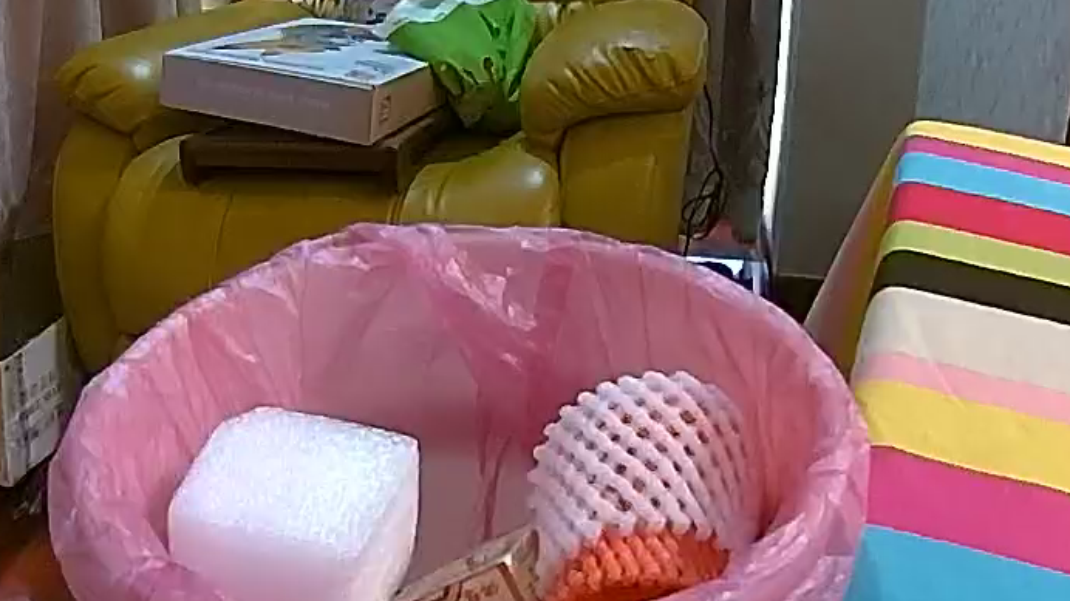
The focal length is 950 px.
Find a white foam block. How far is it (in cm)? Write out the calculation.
Location: (294, 515)
Endpoints: (177, 488), (413, 547)
Size in the image = sqrt((413 - 177)^2 + (547 - 488)^2) = 243 px
True size ≈ 8.0 cm
Depth = focal length * true size / size in the image = 950 * 8.0 / 243 = 31.3 cm
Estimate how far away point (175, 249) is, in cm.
114.4
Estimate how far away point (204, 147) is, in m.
1.14
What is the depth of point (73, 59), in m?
1.24
